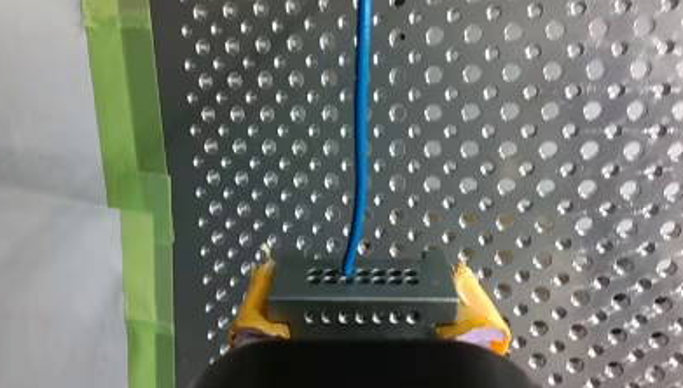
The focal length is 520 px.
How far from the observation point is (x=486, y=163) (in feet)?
0.937

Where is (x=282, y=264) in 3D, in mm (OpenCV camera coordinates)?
(-14, 17, 123)

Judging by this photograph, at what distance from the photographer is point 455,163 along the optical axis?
29.0 cm

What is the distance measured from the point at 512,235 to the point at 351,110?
11.4 centimetres

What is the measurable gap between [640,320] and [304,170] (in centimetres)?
20.3

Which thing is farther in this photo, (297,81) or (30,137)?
(30,137)

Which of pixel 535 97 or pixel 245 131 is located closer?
pixel 535 97

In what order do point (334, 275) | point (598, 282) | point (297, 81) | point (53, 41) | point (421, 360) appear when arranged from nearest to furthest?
1. point (421, 360)
2. point (334, 275)
3. point (598, 282)
4. point (297, 81)
5. point (53, 41)

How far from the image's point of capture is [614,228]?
0.886ft

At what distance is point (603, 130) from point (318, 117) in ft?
0.501

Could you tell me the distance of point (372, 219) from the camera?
12.21 inches

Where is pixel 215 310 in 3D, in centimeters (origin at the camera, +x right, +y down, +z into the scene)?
(-8.5, 7.9, 35.7)

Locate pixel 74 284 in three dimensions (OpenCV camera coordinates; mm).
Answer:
(-198, 67, 396)

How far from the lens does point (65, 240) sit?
0.390 m

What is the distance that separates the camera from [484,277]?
0.298 m

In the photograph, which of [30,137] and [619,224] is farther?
[30,137]

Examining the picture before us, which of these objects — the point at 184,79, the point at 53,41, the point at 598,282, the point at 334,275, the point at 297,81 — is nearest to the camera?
the point at 334,275

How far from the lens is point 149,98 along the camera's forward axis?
34.2cm

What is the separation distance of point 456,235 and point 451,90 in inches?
3.17

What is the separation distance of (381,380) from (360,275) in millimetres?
42

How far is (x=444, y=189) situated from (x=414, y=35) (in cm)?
8.5

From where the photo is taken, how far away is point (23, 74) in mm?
372

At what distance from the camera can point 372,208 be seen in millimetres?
309
